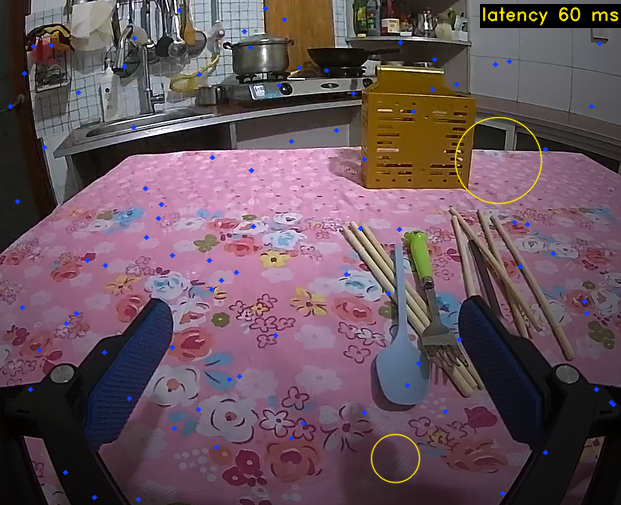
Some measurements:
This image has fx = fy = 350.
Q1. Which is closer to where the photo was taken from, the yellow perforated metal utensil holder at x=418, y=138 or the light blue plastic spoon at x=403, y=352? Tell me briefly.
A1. That's the light blue plastic spoon.

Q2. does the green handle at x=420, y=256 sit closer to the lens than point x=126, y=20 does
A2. yes

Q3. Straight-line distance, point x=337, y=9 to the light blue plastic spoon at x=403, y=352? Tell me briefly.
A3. About 2056mm, straight-line.

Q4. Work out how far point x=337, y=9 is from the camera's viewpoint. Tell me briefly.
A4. It's roughly 1653mm from the lens.

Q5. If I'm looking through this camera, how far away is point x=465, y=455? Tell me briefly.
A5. Around 141mm.

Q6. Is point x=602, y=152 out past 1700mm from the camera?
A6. no

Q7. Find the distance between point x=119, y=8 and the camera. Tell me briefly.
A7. 1083mm, roughly.

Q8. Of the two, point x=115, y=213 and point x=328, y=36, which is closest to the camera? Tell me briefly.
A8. Pretty sure it's point x=115, y=213.

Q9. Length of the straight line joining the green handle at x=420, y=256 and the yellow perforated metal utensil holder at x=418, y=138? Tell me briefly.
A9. approx 206mm

